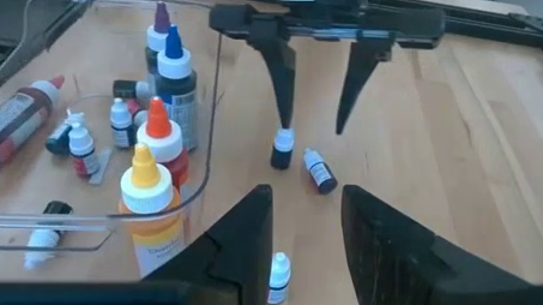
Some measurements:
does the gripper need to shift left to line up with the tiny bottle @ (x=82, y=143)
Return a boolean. True
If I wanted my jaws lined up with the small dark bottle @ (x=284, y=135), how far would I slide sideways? 0.3 cm left.
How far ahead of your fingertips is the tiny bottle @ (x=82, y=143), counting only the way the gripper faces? 19.6 cm.
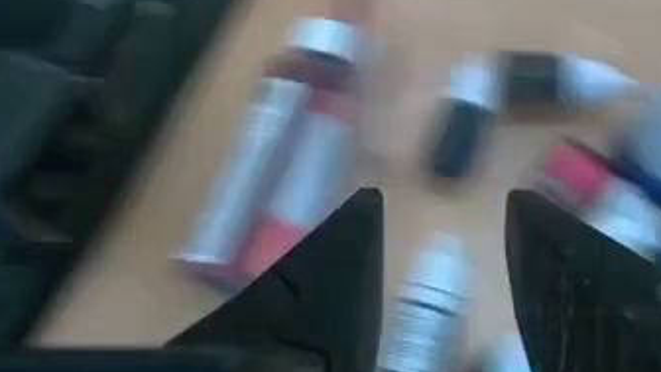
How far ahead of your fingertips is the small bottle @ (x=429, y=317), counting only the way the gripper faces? 7.2 cm.
